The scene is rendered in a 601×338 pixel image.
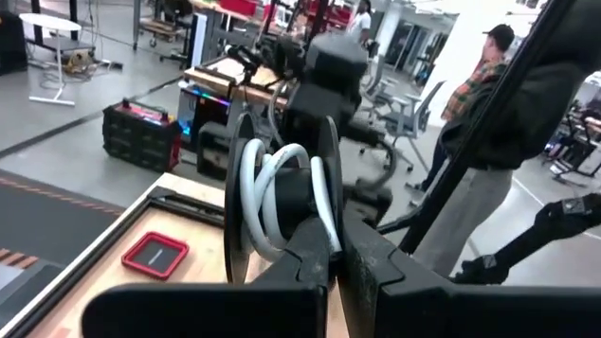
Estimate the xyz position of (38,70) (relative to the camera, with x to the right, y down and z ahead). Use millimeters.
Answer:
(-3001, -1128, 3496)

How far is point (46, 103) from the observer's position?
292.6cm

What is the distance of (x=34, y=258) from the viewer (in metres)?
1.536

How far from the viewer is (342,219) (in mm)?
95

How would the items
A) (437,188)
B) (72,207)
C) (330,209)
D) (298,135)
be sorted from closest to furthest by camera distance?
(330,209) → (298,135) → (437,188) → (72,207)

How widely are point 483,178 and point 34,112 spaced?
11.592ft

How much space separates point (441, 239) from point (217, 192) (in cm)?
101.6

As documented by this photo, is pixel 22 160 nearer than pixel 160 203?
No

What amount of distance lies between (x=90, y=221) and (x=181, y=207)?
4.339ft

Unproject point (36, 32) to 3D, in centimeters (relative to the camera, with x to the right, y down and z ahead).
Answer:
(-302.9, -156.6, 351.1)

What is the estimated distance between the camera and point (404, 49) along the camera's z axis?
5048 millimetres

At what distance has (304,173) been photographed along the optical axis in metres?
0.116

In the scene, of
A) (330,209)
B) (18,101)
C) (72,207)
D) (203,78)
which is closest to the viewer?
(330,209)

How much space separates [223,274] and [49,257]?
4.480 ft

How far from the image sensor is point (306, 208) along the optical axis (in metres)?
0.109

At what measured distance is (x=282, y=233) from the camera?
0.356ft

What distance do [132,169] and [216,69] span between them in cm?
104.2

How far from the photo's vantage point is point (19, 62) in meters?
3.303

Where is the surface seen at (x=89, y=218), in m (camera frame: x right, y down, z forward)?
(-1.289, 0.301, 1.862)

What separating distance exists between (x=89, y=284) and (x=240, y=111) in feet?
6.449

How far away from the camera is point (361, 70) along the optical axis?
0.305 meters

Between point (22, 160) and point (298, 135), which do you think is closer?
point (298, 135)

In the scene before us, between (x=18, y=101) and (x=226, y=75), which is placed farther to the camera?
(x=18, y=101)
